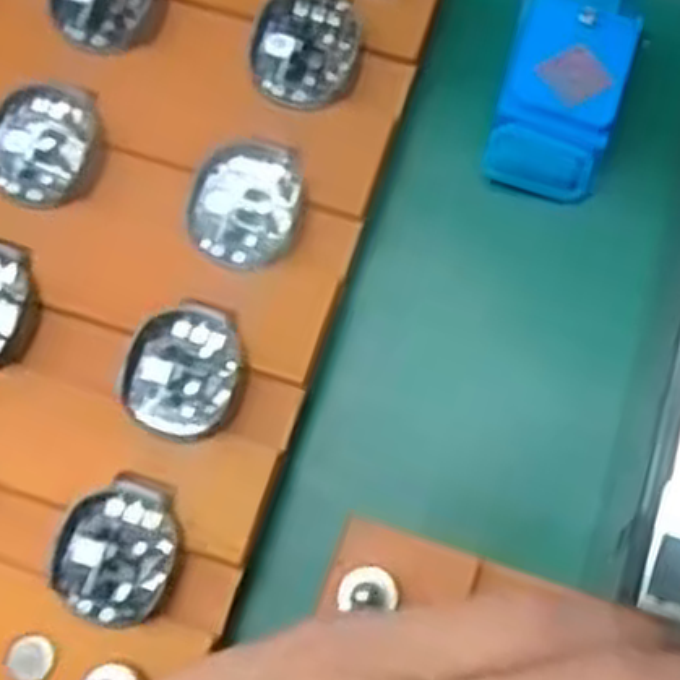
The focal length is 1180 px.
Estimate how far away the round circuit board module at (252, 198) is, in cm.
26.2
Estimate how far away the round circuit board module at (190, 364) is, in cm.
25.2
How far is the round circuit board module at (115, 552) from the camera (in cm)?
24.2
